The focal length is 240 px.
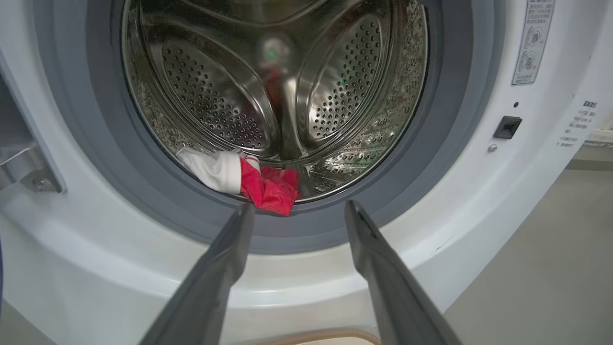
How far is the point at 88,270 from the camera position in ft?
0.66

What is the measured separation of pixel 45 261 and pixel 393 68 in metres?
0.56

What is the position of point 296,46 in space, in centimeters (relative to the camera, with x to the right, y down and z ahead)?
(-1.6, -22.6, 44.4)

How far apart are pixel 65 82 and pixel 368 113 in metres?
0.49

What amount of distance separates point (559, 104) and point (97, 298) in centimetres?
46.1

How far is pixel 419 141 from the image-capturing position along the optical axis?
24.4 cm

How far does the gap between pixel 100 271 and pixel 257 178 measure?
0.560ft

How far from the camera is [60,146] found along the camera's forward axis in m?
0.15

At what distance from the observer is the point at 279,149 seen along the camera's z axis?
0.56 m

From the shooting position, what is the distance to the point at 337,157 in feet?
1.77

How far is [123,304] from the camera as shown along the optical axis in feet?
0.77

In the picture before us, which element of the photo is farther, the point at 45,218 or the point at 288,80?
the point at 288,80

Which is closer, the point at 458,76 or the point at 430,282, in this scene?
the point at 458,76

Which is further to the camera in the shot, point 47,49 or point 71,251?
point 71,251

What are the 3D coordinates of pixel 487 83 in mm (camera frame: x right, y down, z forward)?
(142, -65, 179)

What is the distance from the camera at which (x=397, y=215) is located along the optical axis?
0.26 meters

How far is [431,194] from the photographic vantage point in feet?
0.81
